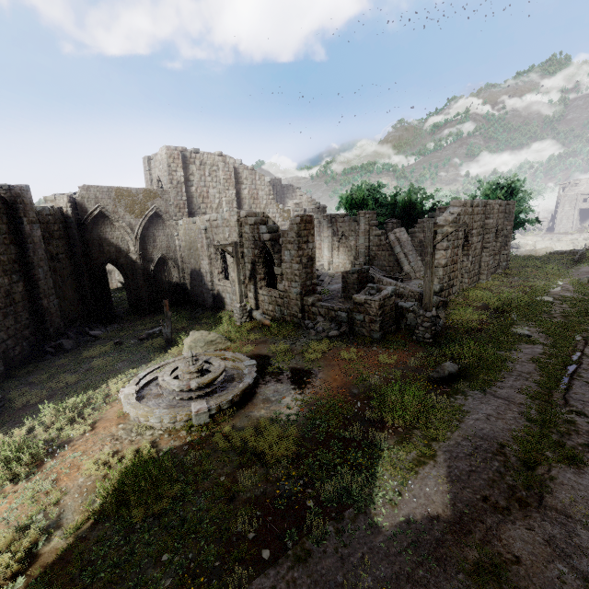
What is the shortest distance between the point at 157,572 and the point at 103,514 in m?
1.83

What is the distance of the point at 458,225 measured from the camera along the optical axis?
1059 centimetres

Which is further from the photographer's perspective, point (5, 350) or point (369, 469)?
point (5, 350)

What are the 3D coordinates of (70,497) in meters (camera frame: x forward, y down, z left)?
(6.05, 4.17, 4.60)

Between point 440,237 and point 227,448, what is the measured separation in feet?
33.2

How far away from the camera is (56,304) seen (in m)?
17.1

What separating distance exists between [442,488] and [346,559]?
7.47 feet

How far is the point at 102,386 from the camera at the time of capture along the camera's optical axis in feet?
35.3

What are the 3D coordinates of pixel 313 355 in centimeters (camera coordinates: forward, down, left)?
(1128, 234, -72)

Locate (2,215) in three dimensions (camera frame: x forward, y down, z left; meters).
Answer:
(14.20, -3.79, 14.08)

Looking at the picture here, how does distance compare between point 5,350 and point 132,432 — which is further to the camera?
point 5,350

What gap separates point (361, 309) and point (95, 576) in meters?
10.9

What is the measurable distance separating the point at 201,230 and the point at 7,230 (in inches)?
418

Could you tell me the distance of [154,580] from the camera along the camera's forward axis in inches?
177

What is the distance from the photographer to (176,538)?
502 cm

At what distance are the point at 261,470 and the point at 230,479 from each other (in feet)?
2.19

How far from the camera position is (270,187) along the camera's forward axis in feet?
106

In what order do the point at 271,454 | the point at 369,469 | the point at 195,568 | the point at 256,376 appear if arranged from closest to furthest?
the point at 195,568 → the point at 369,469 → the point at 271,454 → the point at 256,376

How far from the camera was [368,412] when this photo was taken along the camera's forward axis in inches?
306

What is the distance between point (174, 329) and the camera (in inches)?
704

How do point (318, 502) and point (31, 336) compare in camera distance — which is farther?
point (31, 336)

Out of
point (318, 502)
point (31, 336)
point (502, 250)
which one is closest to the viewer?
point (318, 502)

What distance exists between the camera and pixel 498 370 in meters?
9.46
